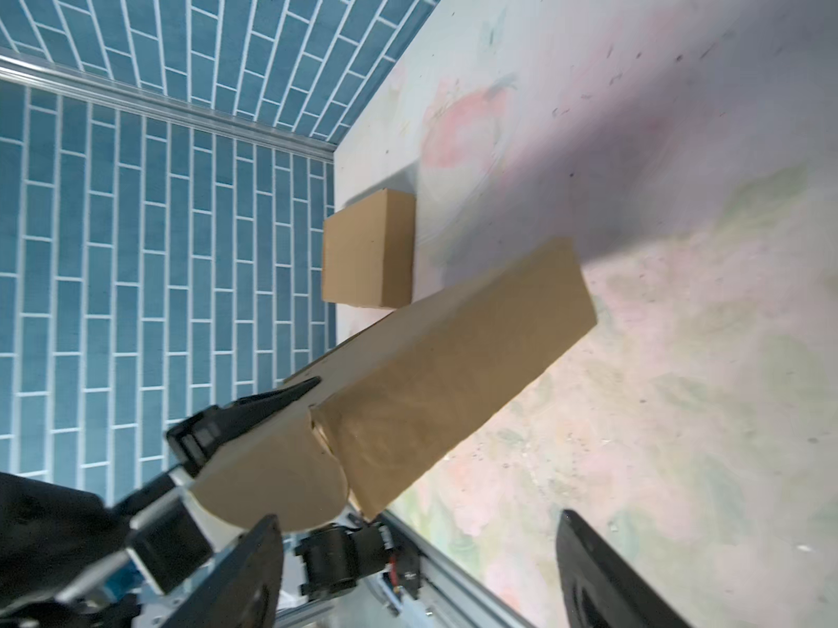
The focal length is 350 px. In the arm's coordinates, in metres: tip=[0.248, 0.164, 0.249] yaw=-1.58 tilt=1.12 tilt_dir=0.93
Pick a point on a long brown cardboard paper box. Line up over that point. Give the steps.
Long brown cardboard paper box: at (445, 354)
Spot straight below the gripper: (743, 436)
Offset right in the image ≈ -0.049 m
Offset up in the image ≈ 0.047 m
Image right, in the arm's axes = (cos(yaw), sin(yaw)) = (cos(-1.58), sin(-1.58)) = (-0.009, -1.000)
Image up, in the arm's axes = (-sin(yaw), cos(yaw)) = (1.000, -0.009)
Move = offset right × image right + offset up × image up = -0.049 × (-0.009, -1.000) + 0.047 × (1.000, -0.009) = (0.047, 0.049) m
Target = tip + move = (0.248, 0.164) + (0.047, 0.049) = (0.295, 0.213) m
Length of the move = √(0.047² + 0.049²) = 0.068 m
Lined up before moving (within 0.02 m)? 0.068 ≥ 0.02, so no
